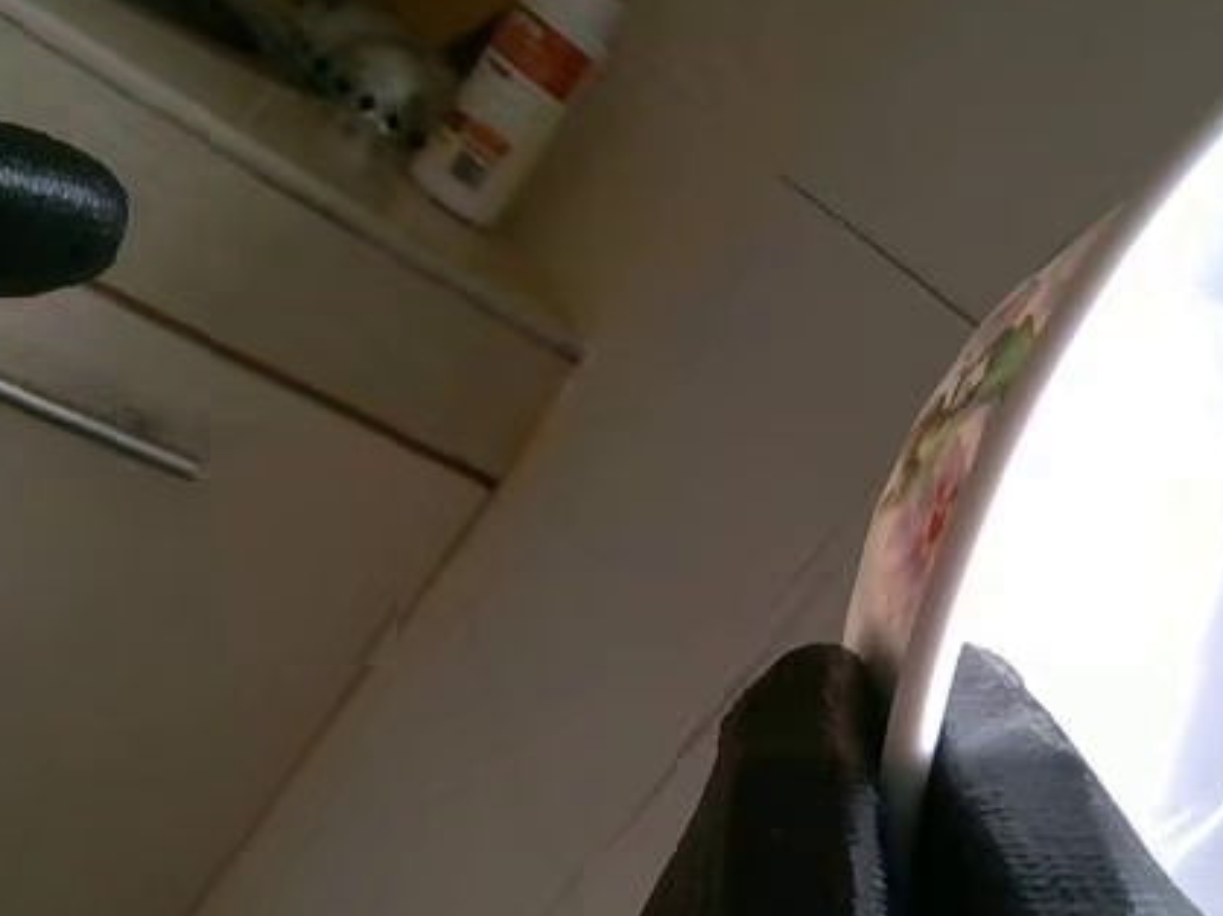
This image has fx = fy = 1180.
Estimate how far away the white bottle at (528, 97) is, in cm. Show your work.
Real size ≈ 5.4 cm
Endpoints: (478, 64), (558, 118)
Apparent size = √((558 - 478)² + (118 - 64)²) = 97 px
Distance = focal length × real size / apparent size = 1180 × 5.4 / 97 = 65.7 cm
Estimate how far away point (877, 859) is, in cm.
6.6
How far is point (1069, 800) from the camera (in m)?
0.067
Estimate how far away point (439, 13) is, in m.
0.856
